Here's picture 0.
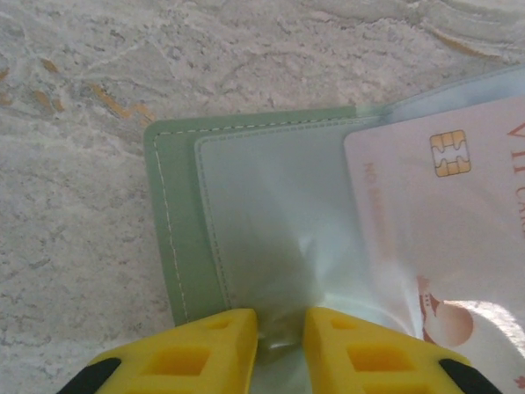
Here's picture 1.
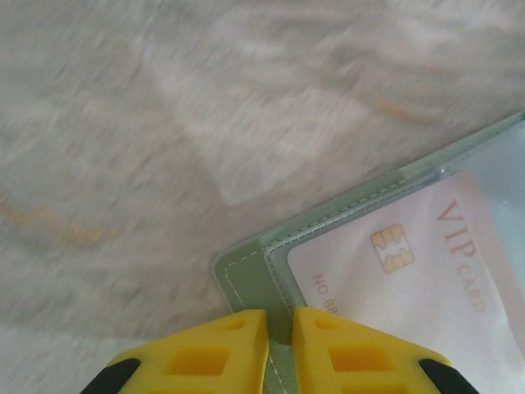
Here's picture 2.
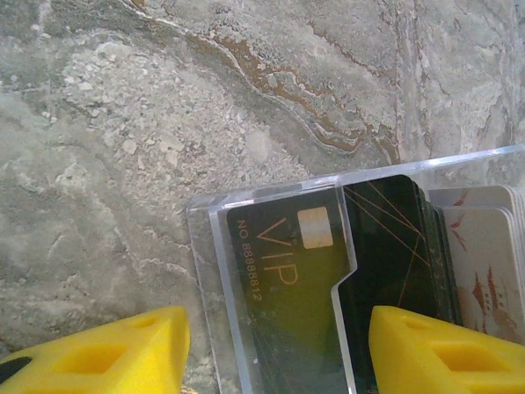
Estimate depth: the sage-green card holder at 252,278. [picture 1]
I'd say 92 mm.
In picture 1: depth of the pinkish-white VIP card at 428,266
94 mm, roughly.
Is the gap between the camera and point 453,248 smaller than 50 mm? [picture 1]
no
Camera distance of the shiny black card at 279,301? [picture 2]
I'd estimate 97 mm.
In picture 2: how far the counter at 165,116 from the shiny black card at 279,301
approx 65 mm
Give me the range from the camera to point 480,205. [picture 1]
That's 96 mm.
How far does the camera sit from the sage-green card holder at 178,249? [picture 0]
About 94 mm.
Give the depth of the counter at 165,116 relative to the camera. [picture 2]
107 mm from the camera.
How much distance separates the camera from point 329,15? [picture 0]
It's 102 mm away.
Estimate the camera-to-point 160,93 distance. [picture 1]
90 mm.
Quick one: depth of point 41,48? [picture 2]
Approximately 88 mm.
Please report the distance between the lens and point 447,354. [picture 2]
It's roughly 68 mm from the lens.
